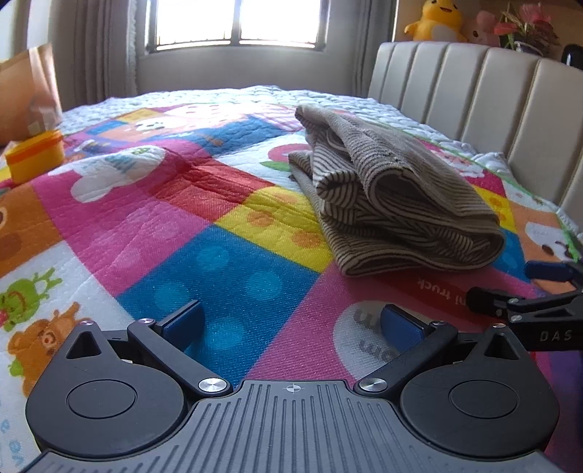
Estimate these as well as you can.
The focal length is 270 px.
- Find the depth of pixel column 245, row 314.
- 14.0 cm
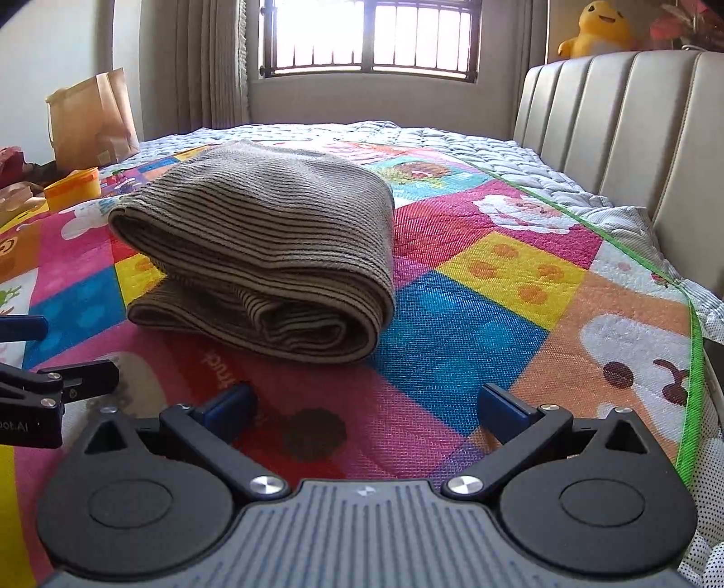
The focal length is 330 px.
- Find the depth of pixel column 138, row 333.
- 17.8 cm
